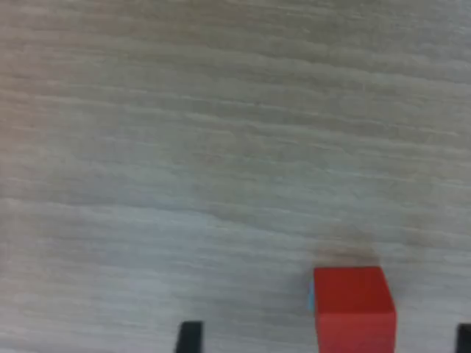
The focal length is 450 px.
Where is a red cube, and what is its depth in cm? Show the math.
Position in the image: (355, 312)
Endpoints: (315, 311), (394, 309)
Apparent size = √((394 − 315)² + (311 − 309)²) = 79 px
True size ≈ 2.6 cm
Depth = focal length × true size ÷ apparent size = 450 × 2.6 ÷ 79 = 14.8 cm
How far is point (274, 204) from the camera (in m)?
0.16
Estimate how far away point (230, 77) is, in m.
0.14
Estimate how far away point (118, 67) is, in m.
0.14
